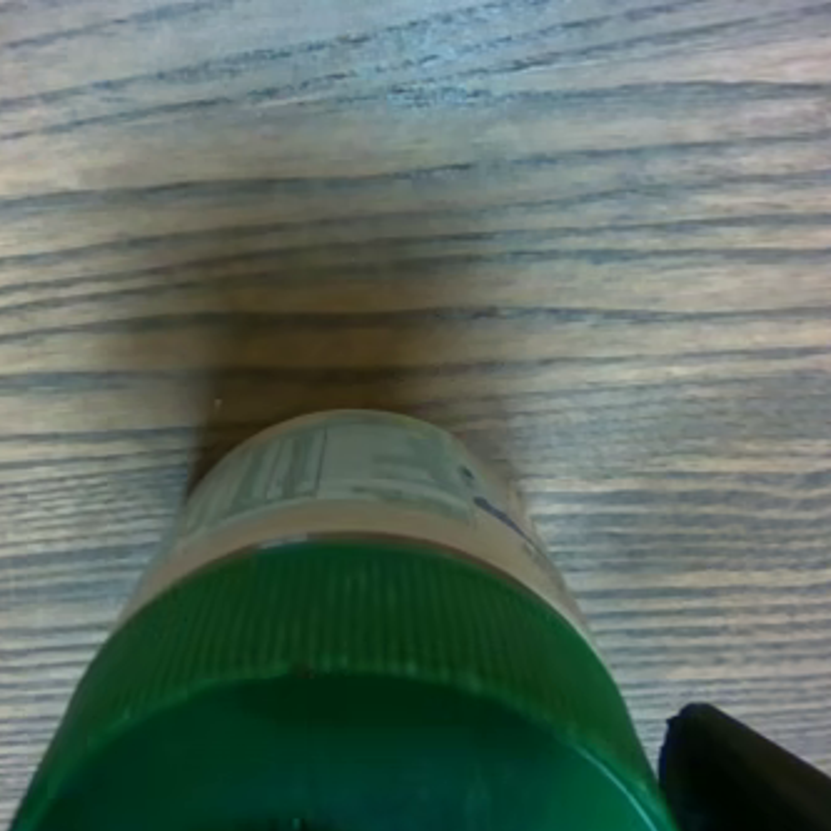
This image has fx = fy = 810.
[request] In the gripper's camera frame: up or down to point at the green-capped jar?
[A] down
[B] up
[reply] B
